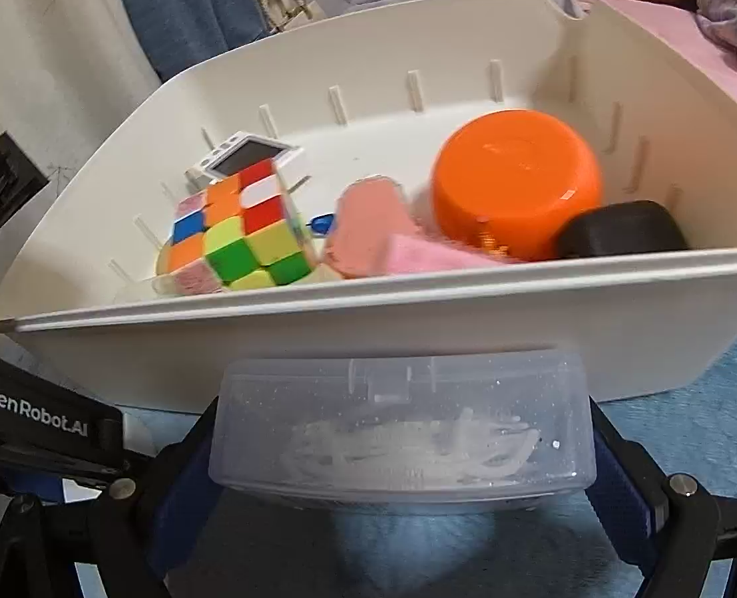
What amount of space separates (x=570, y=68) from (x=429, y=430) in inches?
10.43

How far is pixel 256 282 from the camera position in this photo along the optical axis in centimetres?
16.5

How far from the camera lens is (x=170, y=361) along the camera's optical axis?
4.52 inches

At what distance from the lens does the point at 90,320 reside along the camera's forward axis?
99mm

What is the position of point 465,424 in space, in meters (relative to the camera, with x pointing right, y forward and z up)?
(0.020, 0.082, -0.027)

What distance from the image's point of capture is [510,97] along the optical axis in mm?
255

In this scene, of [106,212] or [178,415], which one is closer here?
[178,415]

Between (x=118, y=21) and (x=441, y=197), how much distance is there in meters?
0.519

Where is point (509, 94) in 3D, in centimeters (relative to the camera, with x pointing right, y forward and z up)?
(9.9, 25.4, 14.6)

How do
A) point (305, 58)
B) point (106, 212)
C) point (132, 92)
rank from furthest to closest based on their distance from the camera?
point (132, 92), point (305, 58), point (106, 212)

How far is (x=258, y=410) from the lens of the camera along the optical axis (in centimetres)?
9.2

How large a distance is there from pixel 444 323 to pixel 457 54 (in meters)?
0.236

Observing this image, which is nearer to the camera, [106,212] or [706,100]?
[706,100]

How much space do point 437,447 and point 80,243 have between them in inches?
8.52

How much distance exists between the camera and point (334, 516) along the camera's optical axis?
12.7 cm

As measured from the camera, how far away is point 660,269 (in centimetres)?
6.2

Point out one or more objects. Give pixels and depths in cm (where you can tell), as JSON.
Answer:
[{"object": "clear lidded plastic box", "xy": [399, 430]}, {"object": "round orange case", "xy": [515, 184], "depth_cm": 14.7}, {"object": "white plastic bin", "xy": [399, 310], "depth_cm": 7.8}, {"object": "multicoloured puzzle cube", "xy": [236, 231], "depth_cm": 15.2}]

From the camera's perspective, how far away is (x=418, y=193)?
22.1cm
